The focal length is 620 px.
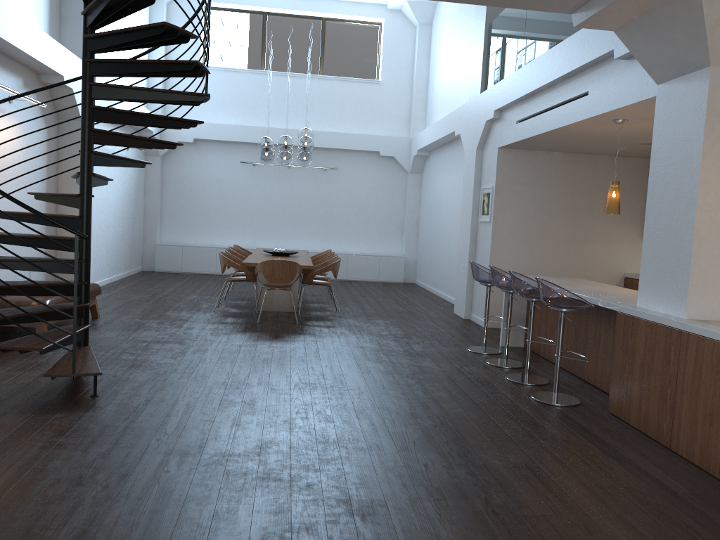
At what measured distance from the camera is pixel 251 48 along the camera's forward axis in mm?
14387

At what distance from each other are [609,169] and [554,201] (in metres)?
0.91

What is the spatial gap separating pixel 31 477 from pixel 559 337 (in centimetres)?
390

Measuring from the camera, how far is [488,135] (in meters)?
9.02

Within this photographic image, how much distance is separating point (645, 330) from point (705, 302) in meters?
0.44

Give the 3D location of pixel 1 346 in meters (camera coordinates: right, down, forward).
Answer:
(-2.54, 0.55, 4.42)

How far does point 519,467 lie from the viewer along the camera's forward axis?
3.68 metres

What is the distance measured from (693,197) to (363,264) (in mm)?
10323

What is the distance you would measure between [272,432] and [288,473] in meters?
0.67

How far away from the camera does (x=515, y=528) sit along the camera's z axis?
2936 mm

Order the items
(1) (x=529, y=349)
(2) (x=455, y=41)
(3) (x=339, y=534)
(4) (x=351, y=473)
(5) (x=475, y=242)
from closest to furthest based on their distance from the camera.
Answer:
1. (3) (x=339, y=534)
2. (4) (x=351, y=473)
3. (1) (x=529, y=349)
4. (5) (x=475, y=242)
5. (2) (x=455, y=41)

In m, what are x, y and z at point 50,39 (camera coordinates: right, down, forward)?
(-3.65, -2.73, 7.36)

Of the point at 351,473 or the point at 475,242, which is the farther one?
the point at 475,242

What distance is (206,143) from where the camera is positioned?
1412cm

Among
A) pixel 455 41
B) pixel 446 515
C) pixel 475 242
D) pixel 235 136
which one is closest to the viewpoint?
pixel 446 515

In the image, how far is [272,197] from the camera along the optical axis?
1439 cm

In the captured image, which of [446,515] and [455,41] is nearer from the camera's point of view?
[446,515]

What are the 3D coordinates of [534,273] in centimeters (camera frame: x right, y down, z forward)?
(246, 4, 879)

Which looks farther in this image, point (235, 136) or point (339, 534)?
point (235, 136)

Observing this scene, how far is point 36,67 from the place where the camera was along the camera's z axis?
7408 millimetres

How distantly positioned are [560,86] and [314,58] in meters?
9.03

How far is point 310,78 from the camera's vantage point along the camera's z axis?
14.3 metres

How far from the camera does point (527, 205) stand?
8.69 meters
